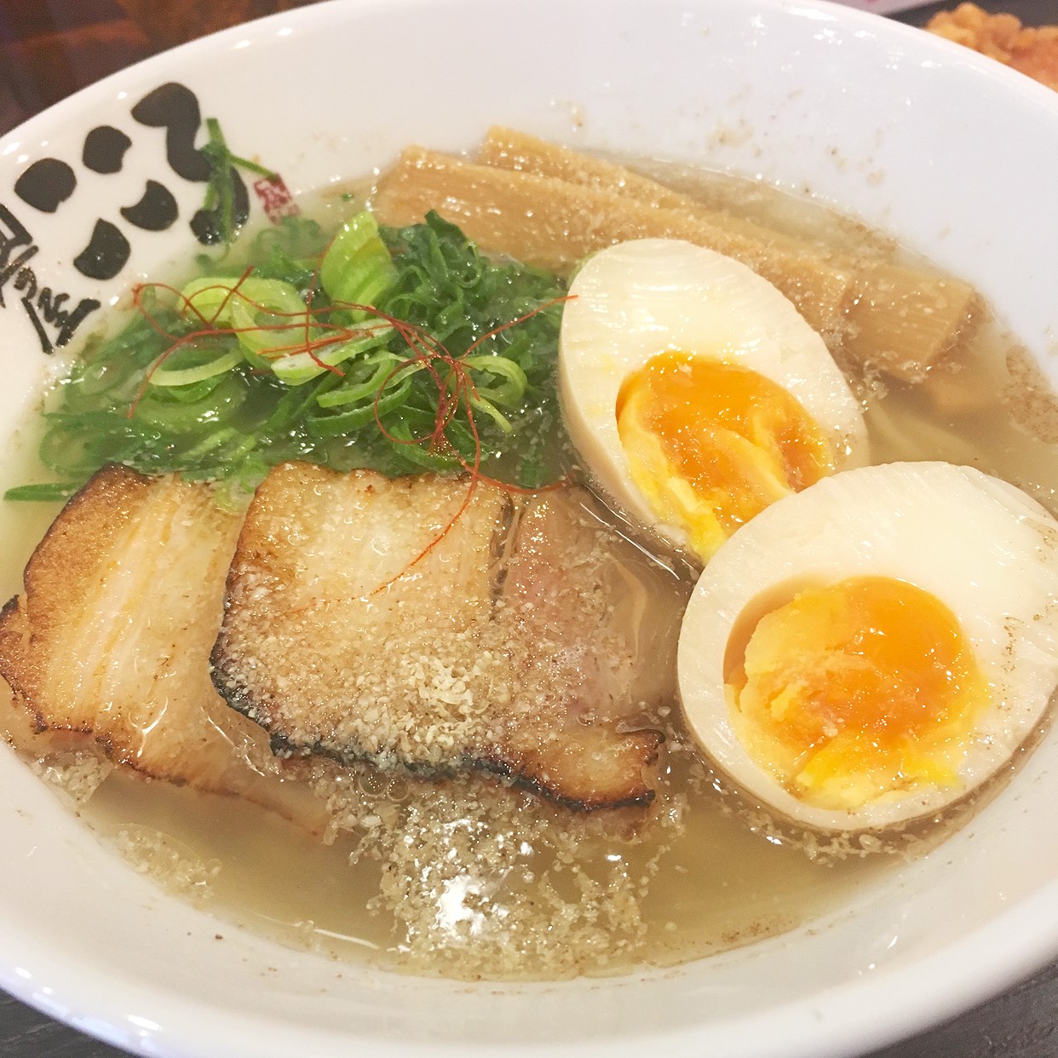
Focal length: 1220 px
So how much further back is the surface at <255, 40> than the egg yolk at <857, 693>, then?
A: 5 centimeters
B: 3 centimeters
A: 5 centimeters
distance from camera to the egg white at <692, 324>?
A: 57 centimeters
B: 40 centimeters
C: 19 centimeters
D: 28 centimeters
C: 19 centimeters
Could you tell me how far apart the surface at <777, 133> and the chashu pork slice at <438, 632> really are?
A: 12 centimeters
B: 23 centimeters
A: 12 centimeters
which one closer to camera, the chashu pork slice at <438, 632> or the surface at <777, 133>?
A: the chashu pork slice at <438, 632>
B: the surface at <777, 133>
A: the chashu pork slice at <438, 632>
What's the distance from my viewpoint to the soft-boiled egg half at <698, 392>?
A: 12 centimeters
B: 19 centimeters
B: 19 centimeters
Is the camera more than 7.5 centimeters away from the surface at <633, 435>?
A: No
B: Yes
B: Yes
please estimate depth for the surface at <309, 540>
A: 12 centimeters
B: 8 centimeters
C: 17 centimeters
C: 17 centimeters
